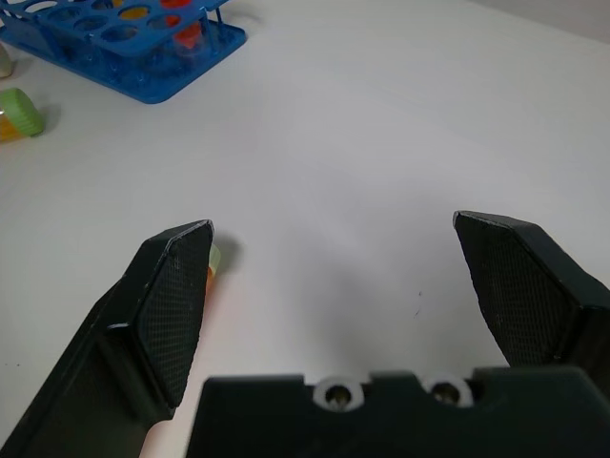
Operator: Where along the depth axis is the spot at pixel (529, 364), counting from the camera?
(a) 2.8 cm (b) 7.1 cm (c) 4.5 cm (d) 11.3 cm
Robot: (b)
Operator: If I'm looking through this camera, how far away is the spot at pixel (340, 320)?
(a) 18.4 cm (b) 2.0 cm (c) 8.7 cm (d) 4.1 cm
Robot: (a)
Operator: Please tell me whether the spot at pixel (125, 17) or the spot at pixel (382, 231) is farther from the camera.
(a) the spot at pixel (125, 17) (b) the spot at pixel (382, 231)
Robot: (a)
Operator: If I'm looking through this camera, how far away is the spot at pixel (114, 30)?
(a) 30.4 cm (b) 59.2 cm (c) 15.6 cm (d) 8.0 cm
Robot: (a)
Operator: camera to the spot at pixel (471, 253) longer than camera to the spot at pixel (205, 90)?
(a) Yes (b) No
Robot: (b)
